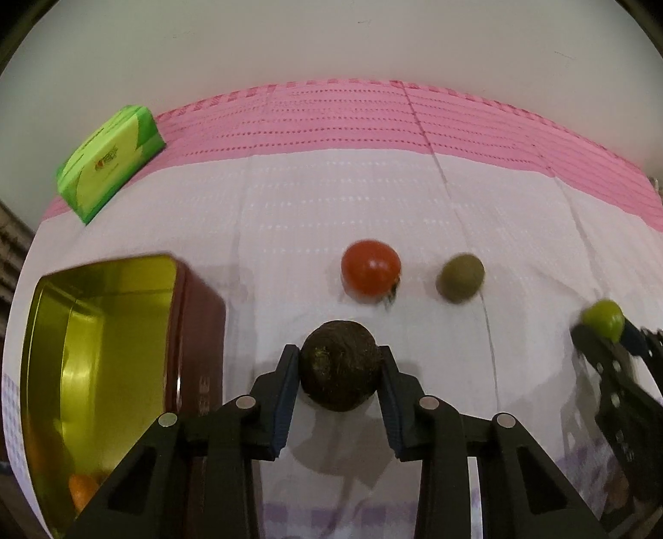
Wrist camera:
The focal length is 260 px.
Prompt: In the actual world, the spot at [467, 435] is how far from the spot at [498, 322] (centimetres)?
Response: It comes to 9.3 centimetres.

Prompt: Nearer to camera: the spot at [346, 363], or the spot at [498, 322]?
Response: Going with the spot at [346, 363].

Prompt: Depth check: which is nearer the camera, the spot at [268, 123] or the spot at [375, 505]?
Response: Should be the spot at [375, 505].

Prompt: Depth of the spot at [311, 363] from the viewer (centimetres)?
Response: I'd say 10.2 centimetres.

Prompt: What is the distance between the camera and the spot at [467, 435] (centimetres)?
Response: Roughly 6.0 centimetres.

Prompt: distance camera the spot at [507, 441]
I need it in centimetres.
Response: About 5.0 centimetres from the camera.

